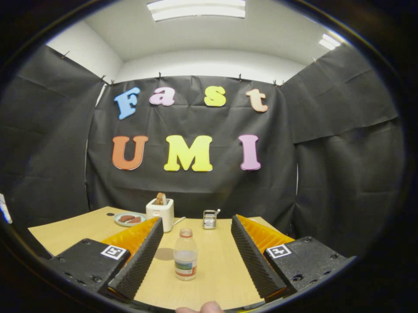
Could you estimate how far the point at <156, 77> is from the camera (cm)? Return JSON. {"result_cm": 127.6}
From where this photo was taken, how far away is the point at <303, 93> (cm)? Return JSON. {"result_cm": 89.8}
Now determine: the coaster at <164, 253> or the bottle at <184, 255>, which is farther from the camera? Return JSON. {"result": "coaster"}
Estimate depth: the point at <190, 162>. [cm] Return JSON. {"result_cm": 100.7}
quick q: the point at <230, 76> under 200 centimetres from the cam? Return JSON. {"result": true}
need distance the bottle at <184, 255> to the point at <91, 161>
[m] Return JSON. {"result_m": 1.241}
